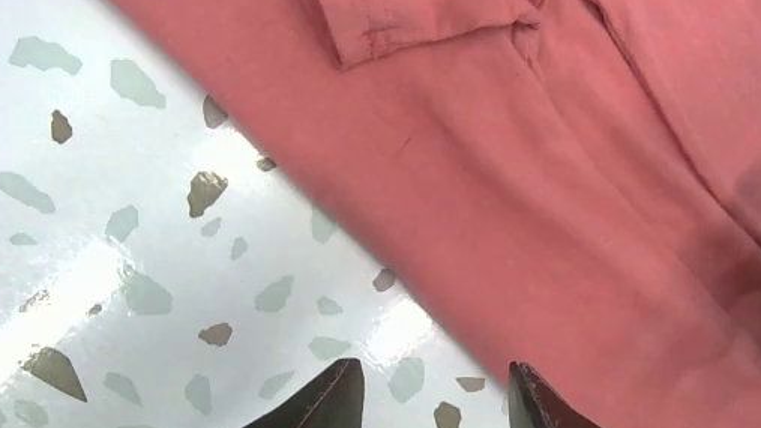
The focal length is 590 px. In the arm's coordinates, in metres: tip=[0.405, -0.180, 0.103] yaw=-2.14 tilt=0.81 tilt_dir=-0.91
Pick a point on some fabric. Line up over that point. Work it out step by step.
Fabric: at (595, 126)
Where the gripper would land: (365, 317)
Error right in the image ≈ 0.104 m
Error up in the image ≈ 0.081 m
Image right, in the arm's axes = (cos(yaw), sin(yaw)) = (cos(-2.14), sin(-2.14)) = (-0.539, -0.842)
Image up, in the arm's axes = (-sin(yaw), cos(yaw)) = (0.842, -0.539)
Move = error right · image right + error up · image up = 0.104 · (-0.539, -0.842) + 0.081 · (0.842, -0.539) = (0.012, -0.131) m
Target = tip + move = (0.405, -0.180) + (0.012, -0.131) = (0.417, -0.311) m
Distance to move = √(0.012² + (-0.131)²) = 0.132 m
Lined up before moving (within 0.02 m)? 0.132 ≥ 0.02, so no
